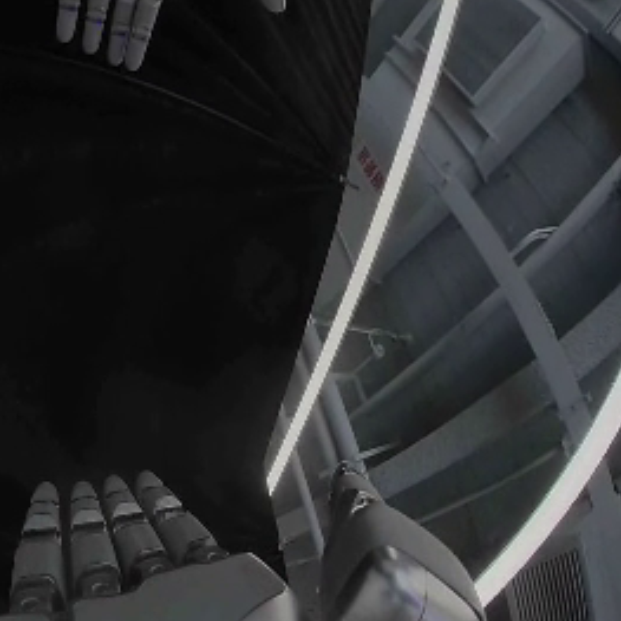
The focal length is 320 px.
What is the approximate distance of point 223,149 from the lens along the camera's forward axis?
0.86 metres

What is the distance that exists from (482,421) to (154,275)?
267.0 centimetres

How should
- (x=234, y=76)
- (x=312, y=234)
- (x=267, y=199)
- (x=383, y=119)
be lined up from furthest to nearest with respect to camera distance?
1. (x=383, y=119)
2. (x=312, y=234)
3. (x=267, y=199)
4. (x=234, y=76)

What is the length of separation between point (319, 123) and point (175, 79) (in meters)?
0.58

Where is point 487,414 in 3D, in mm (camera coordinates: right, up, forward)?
(1507, -624, 2457)

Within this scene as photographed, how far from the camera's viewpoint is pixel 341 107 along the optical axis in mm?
1231

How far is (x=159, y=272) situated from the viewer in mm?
752

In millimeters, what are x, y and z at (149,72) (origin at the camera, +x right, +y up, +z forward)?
(-358, 489, 650)

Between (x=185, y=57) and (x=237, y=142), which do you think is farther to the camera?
(x=237, y=142)

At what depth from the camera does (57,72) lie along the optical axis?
1.587 ft

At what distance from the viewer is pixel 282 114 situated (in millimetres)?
990

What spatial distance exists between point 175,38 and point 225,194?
0.37m

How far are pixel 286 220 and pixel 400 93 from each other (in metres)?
1.99

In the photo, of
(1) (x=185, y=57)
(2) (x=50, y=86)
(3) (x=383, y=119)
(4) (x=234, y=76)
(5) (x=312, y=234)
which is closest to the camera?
(2) (x=50, y=86)

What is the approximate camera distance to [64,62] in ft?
1.61

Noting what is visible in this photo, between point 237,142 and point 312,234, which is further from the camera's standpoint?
point 312,234

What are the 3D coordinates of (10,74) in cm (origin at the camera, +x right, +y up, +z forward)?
(-55.3, 42.2, 39.4)

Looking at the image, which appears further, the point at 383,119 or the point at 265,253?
the point at 383,119

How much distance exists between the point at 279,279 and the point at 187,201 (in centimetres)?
40.4

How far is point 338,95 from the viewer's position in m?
1.21

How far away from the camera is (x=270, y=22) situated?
2.731 ft

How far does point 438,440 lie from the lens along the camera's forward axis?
2.56 metres

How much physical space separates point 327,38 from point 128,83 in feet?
2.49
